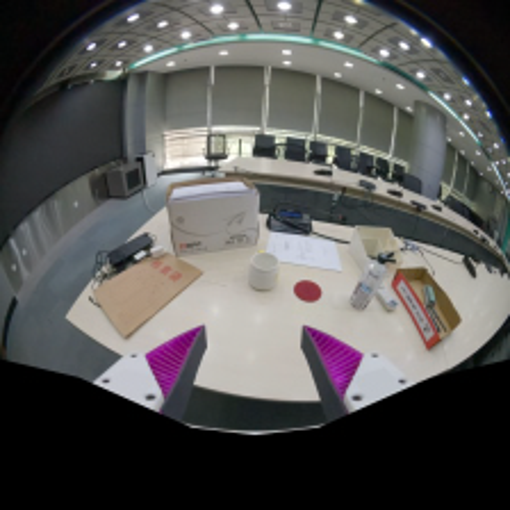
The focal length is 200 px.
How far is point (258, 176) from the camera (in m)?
1.84
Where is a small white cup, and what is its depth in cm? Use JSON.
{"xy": [265, 272], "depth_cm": 55.4}
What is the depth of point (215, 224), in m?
0.67
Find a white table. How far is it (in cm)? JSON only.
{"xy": [228, 319], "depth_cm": 50.6}
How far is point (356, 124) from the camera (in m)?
4.07
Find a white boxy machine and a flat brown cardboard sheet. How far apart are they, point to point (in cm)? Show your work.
White boxy machine: at (215, 217), depth ≈ 65.4 cm
Flat brown cardboard sheet: at (146, 294), depth ≈ 53.7 cm
Difference in the image plane ≈ 31.8 cm
Depth difference = 65.4 - 53.7 = 11.7 cm
Distance = √(difference in the image plane² + depth difference²) = √(31.8² + 11.7²) = 33.9 cm
